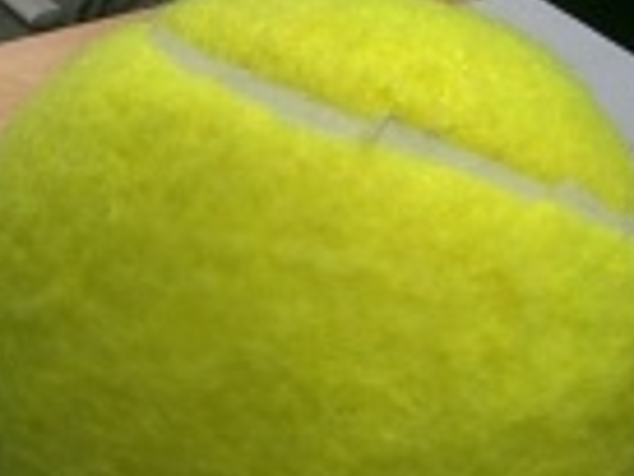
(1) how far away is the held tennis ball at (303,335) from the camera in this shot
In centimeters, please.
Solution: 7.5 centimeters.
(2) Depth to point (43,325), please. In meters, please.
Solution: 0.082 meters.
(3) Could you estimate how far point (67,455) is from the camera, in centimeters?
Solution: 8.1 centimeters.
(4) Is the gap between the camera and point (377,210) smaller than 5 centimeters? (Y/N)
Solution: N.
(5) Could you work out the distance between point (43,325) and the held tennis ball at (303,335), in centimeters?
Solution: 2.3 centimeters.
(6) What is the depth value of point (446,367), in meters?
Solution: 0.076 meters.
